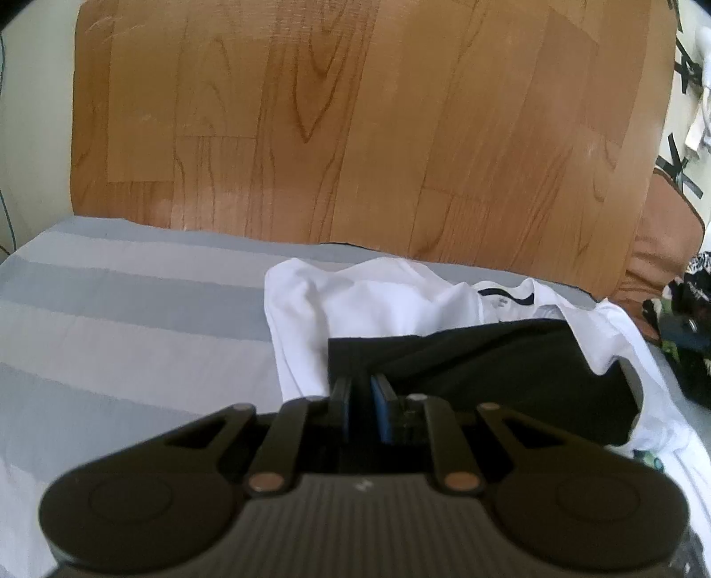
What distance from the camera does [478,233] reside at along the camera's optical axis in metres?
0.36

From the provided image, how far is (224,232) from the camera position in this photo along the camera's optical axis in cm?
30.9

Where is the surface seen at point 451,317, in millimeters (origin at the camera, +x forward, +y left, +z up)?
(221, -62, -10)

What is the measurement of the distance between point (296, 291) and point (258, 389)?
71mm

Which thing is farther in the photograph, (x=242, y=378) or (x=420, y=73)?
(x=420, y=73)

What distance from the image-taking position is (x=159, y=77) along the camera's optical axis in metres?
0.21

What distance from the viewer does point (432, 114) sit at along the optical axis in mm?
280

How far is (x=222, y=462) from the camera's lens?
2.47 inches

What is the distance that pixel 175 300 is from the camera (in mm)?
207

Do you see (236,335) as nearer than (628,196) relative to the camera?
Yes

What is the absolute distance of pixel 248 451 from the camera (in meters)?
0.07

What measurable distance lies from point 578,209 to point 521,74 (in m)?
0.20

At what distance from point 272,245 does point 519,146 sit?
285 mm

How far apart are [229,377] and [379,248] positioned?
229 millimetres

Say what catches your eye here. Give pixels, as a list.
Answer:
- black fabric garment (479, 369)

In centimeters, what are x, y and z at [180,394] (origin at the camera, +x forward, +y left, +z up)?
(15.2, 9.6, -4.9)

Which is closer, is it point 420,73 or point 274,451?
point 274,451

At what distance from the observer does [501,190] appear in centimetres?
33.6
